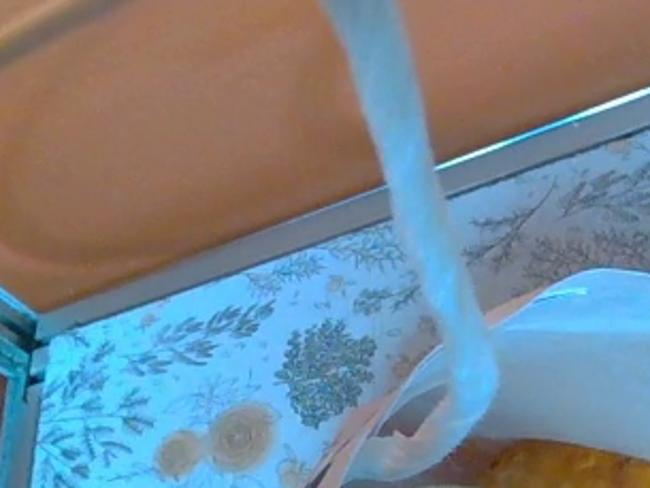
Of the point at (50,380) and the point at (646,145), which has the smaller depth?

point at (646,145)

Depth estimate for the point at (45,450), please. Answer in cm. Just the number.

50.5

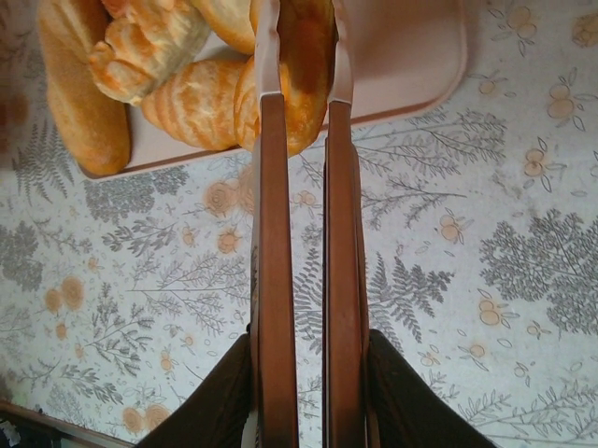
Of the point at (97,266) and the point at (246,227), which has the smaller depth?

point at (246,227)

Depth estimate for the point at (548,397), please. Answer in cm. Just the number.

22.1

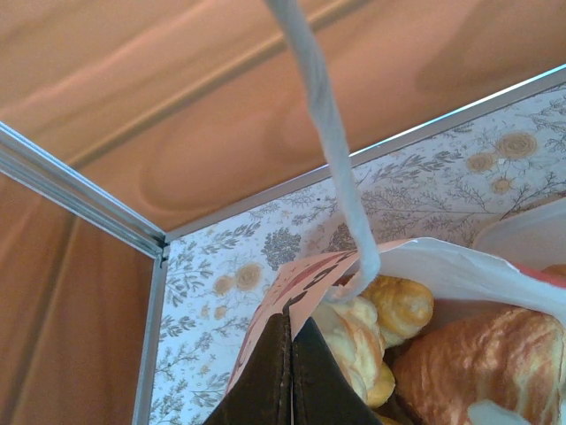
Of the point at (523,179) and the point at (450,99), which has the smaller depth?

point at (523,179)

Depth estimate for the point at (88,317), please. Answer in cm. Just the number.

47.5

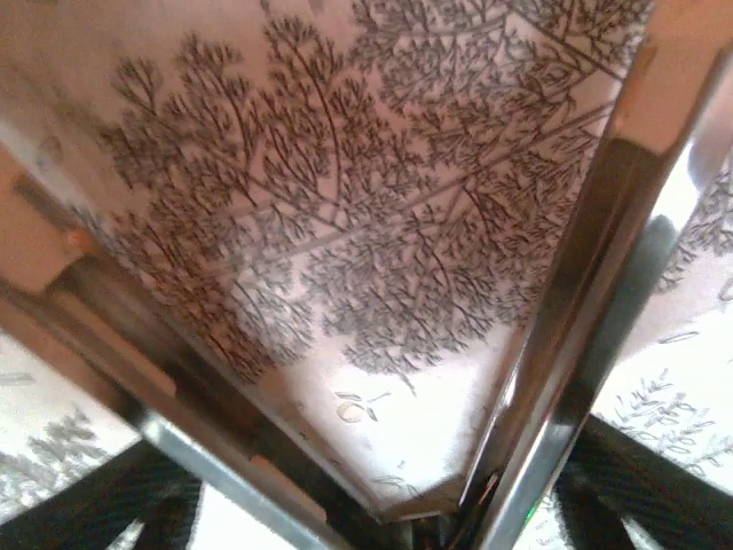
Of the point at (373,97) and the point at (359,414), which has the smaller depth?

point at (373,97)

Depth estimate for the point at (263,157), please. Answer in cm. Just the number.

7.0

